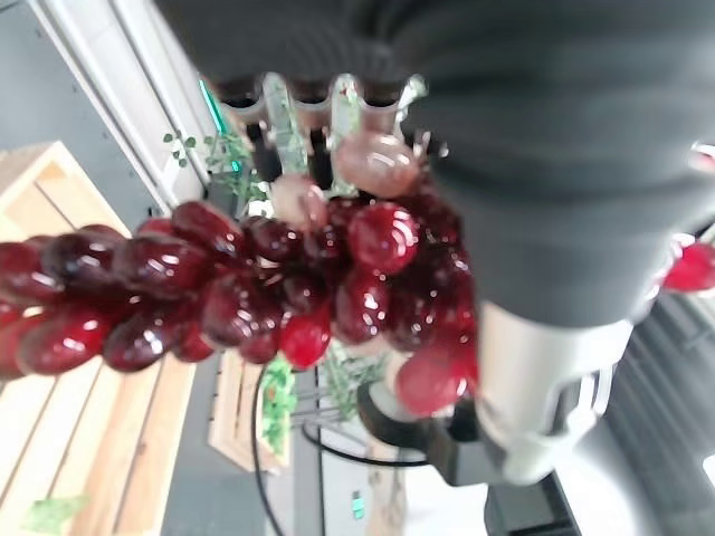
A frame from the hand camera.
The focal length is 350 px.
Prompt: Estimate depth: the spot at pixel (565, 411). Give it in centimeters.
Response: Approx. 8.7 centimeters.

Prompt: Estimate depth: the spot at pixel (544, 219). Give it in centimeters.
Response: Approx. 6.1 centimeters.

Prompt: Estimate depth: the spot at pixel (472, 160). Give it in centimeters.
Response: Approx. 6.4 centimeters.

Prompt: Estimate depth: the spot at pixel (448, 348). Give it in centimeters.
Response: Approx. 12.6 centimeters.

